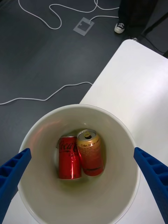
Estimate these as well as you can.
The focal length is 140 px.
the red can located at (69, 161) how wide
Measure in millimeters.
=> About 58 mm.
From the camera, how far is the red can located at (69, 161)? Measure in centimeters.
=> About 38.2 cm.
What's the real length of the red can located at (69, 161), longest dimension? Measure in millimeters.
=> About 118 mm.
